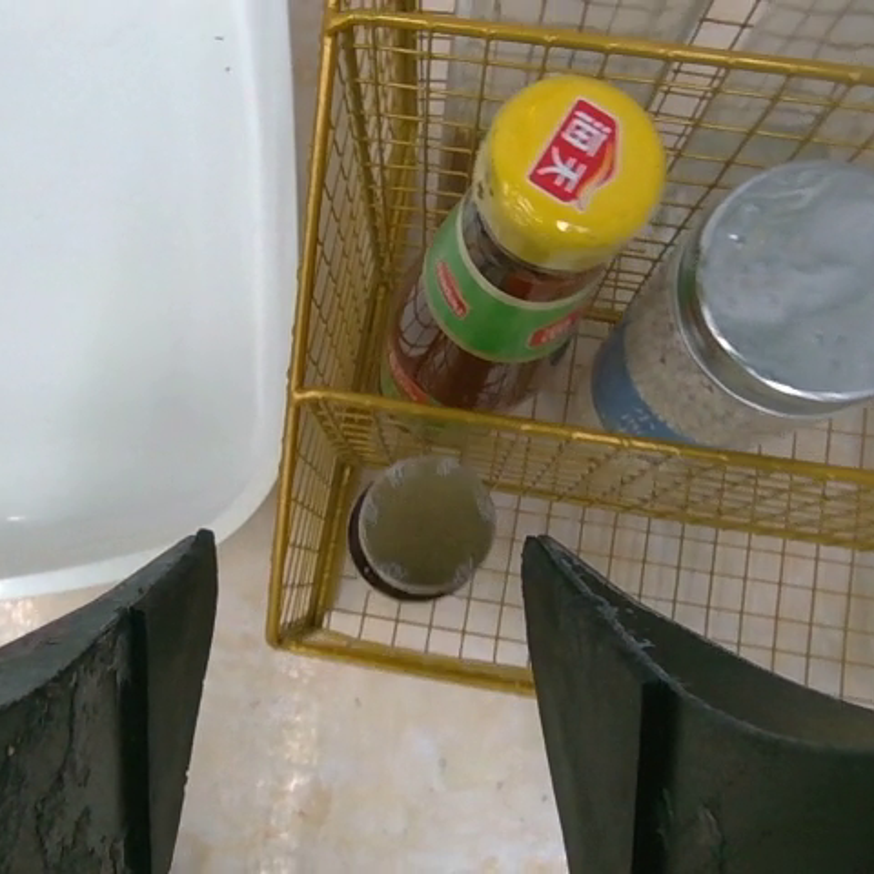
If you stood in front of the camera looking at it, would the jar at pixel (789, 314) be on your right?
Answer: No.
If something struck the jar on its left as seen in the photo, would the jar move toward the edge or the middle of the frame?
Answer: The edge.
